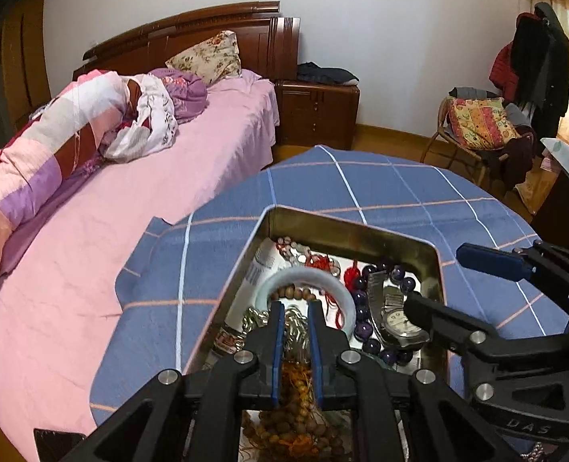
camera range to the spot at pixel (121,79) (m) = 0.63
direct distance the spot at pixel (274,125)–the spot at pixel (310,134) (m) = 0.29
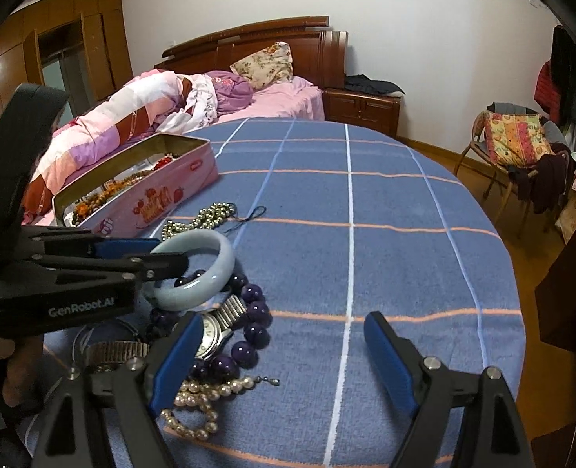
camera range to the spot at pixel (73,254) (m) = 0.12
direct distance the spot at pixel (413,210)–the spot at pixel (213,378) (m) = 0.21
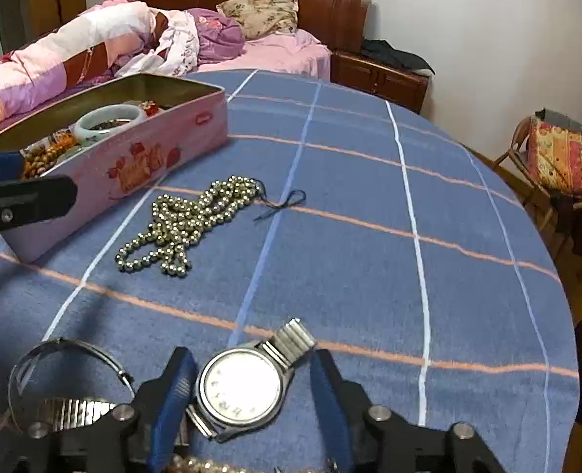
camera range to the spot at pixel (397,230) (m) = 0.19
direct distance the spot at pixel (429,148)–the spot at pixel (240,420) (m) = 0.30
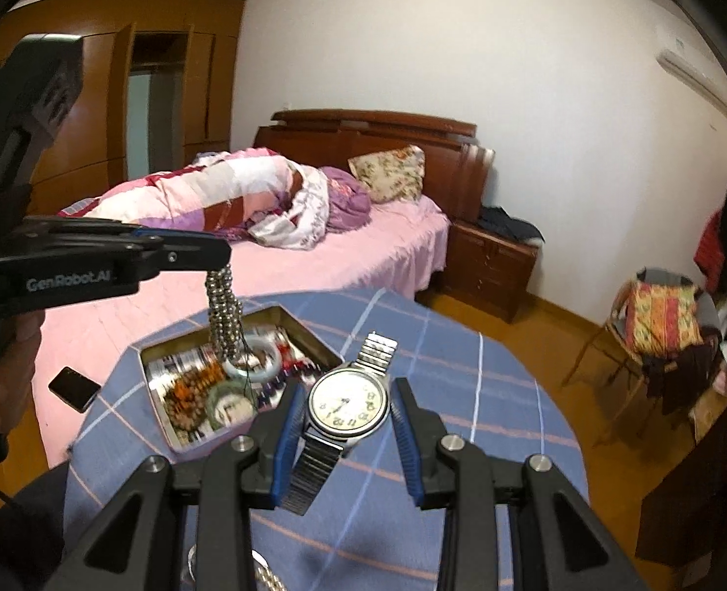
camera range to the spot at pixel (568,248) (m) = 1.61
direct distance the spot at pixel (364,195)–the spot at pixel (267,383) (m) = 1.16
